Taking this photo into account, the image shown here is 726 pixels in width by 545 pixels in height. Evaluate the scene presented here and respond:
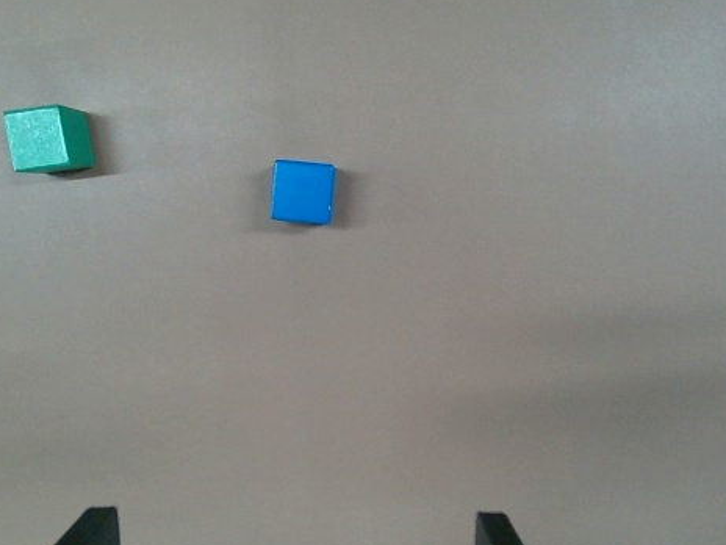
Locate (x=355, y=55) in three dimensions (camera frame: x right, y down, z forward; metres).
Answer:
(-0.007, -0.188, 0.539)

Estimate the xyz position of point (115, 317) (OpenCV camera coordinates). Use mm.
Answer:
(-236, 43, 565)

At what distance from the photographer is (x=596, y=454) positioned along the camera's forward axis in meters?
0.588

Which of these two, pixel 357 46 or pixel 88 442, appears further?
pixel 88 442

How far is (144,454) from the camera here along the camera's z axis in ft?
1.913

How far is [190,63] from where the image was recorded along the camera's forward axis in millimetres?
537

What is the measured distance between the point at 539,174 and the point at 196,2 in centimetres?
33.7

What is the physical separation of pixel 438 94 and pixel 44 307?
415 millimetres

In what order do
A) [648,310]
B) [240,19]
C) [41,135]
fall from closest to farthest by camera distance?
1. [41,135]
2. [240,19]
3. [648,310]

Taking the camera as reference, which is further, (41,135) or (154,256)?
(154,256)

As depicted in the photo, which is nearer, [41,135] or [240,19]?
[41,135]

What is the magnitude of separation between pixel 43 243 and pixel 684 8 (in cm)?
60.8

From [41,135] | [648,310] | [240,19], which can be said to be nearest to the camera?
[41,135]

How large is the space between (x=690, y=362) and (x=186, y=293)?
481 mm

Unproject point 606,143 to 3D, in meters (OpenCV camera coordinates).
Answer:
(0.216, -0.114, 0.551)

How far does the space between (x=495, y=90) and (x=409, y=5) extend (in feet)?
0.341

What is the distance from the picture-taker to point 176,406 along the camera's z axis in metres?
0.577

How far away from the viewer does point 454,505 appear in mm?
593

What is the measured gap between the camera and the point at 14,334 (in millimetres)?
566

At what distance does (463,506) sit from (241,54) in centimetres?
47.5

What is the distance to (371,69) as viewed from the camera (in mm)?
540

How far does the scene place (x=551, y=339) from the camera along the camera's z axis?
57.3cm

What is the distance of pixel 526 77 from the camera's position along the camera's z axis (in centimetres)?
54.3
